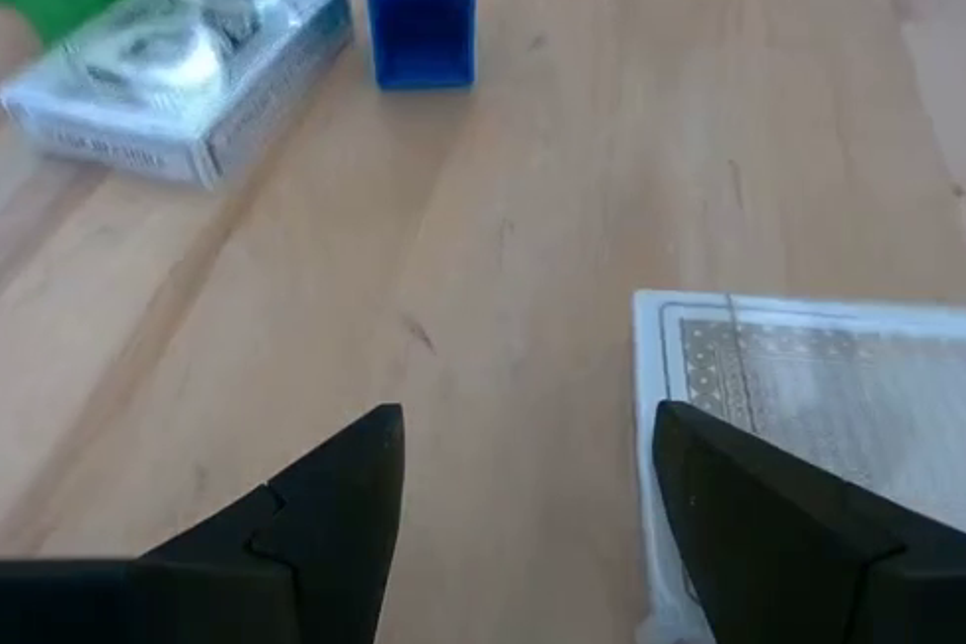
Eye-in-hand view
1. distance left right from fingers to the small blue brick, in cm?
2.7cm to the left or so.
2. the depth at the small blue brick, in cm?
Around 20.3cm.
